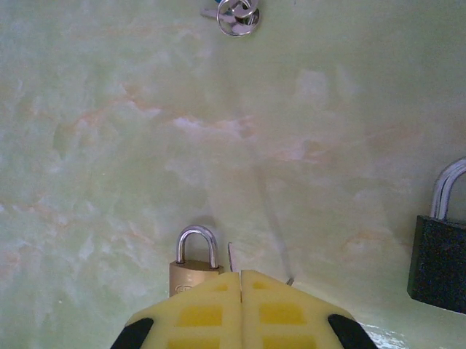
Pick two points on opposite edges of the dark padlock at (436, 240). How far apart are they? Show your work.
Actual size ≈ 4.1 cm
Opposite edges: (436, 180), (436, 306)
Size in pixels = 306 - 180 = 126 px
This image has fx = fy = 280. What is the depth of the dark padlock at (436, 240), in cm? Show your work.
Depth = focal length × actual size / size in pixels = 280 × 4.1 / 126 = 9.1 cm
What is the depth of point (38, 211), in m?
0.17
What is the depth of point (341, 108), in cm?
11.1
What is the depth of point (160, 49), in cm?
14.0
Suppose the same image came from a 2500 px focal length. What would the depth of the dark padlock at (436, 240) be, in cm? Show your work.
Depth = focal length × actual size / size in pixels = 2500 × 4.1 / 126 = 81.3 cm
